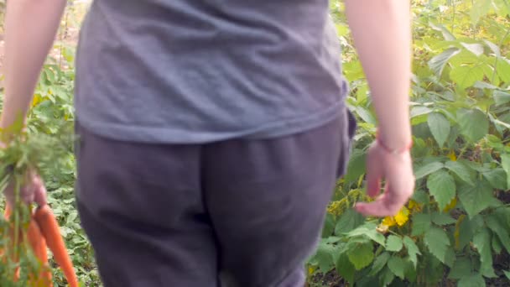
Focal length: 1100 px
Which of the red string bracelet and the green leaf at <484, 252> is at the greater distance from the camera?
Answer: the green leaf
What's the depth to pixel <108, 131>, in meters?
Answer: ~1.51 m
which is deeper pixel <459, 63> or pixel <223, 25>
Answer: pixel <459, 63>
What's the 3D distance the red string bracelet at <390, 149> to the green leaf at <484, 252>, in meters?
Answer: ~0.85 m
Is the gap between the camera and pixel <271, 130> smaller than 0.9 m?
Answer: no
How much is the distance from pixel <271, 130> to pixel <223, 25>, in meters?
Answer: ~0.16 m
